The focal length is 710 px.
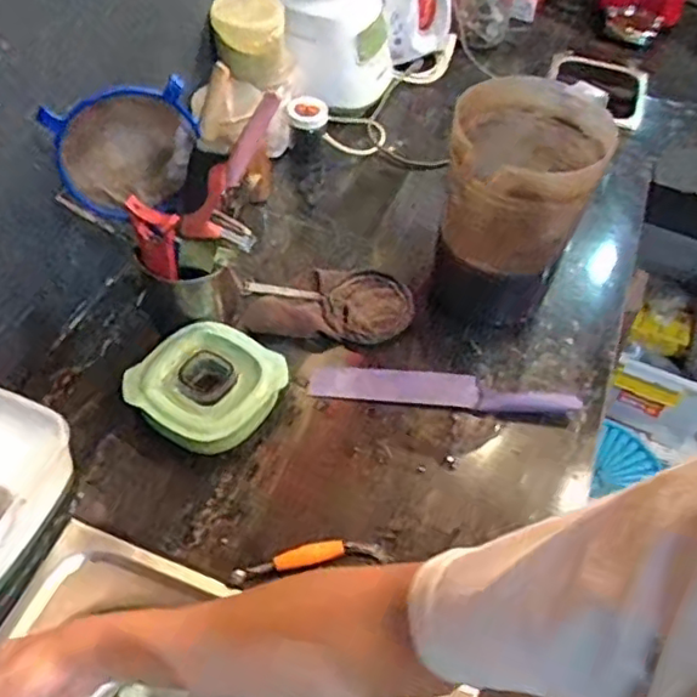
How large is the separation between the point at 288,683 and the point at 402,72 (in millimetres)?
983

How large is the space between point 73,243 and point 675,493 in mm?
675

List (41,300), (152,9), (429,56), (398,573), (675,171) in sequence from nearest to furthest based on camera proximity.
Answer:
(398,573) → (41,300) → (152,9) → (675,171) → (429,56)

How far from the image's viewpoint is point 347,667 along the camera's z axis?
16.47 inches

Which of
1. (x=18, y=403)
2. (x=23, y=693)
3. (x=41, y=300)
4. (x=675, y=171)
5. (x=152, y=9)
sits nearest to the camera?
(x=23, y=693)

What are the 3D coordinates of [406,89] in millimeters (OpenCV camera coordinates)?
(93, -419, 1151)

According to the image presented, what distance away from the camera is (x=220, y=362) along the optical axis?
760mm

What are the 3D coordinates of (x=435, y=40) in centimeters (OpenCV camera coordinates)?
(14.3, -50.5, 117.0)

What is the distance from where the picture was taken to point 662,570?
0.955 feet

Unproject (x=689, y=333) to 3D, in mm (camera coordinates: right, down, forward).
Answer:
(755, -34, 1580)

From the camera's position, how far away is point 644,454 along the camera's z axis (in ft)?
4.817

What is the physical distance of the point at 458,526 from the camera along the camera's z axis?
703mm

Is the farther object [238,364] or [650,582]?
[238,364]

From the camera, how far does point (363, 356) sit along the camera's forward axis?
0.821 meters

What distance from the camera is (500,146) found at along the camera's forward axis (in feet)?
2.671

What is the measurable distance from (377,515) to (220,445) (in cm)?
17.4

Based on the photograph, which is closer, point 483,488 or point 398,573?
point 398,573

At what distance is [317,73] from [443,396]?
0.610 metres

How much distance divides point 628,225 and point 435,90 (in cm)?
38.9

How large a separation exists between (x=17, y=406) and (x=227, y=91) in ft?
1.487

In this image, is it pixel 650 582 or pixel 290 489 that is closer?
pixel 650 582

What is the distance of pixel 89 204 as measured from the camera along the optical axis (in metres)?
0.684

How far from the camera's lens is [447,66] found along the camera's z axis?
119.9 centimetres
